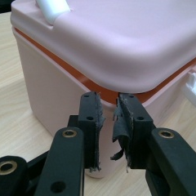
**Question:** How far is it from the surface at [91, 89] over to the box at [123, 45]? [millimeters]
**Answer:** 34 millimeters

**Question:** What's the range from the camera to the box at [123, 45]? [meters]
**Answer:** 0.091 meters

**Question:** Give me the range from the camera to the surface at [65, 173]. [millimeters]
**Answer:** 52 millimeters

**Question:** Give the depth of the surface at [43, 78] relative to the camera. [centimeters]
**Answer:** 17.0 centimeters

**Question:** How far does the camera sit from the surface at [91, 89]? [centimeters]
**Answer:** 11.1 centimeters

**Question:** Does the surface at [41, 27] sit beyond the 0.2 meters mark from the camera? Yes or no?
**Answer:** no

